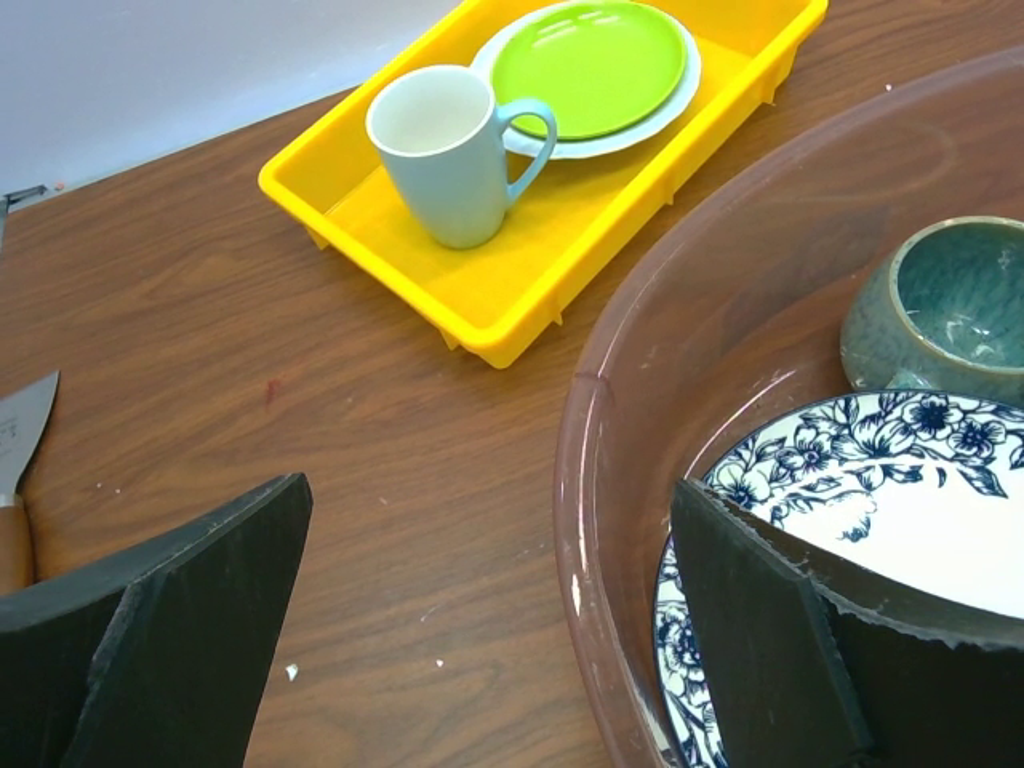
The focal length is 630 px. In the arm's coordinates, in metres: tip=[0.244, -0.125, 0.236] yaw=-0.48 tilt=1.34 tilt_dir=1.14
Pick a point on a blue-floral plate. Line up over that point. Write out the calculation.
Blue-floral plate: at (898, 480)
Where the gripper would land: (577, 622)
Offset right in the image ≈ 0.155 m
Offset up in the image ≈ 0.047 m
Image right, in the arm's axes = (cos(yaw), sin(yaw)) = (cos(-0.48), sin(-0.48)) = (0.887, -0.462)
Image up, in the arm's axes = (-sin(yaw), cos(yaw)) = (0.462, 0.887)
Move = offset right · image right + offset up · image up = 0.155 · (0.887, -0.462) + 0.047 · (0.462, 0.887) = (0.159, -0.030) m
Goal = tip + move = (0.244, -0.125) + (0.159, -0.030) = (0.403, -0.155) m
Length of the move = √(0.159² + (-0.030)²) = 0.162 m
Lined up before the move (within 0.02 m)? 0.162 ≥ 0.02, so no
